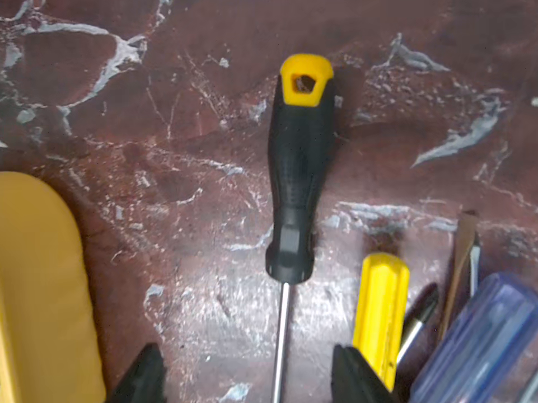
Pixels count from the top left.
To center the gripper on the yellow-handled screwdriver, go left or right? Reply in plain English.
Going by the photo, right.

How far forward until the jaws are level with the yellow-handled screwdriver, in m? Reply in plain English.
Around 0.042 metres forward.

